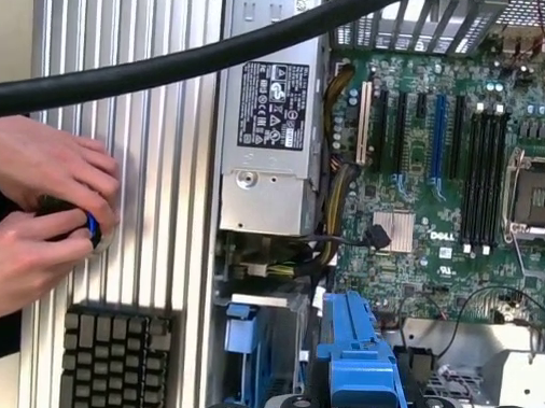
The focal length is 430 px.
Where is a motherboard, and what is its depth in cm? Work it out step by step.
Position in the image: (490, 154)
Opposite edges: (481, 286), (483, 49)
Size in the image = √((483 - 481)² + (286 - 49)²) = 237 px
Real size ≈ 25.8 cm
Depth = focal length · real size / size in the image = 430 · 25.8 / 237 = 46.8 cm
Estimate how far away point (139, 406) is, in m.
0.484
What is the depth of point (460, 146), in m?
0.459
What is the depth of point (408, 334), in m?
0.485
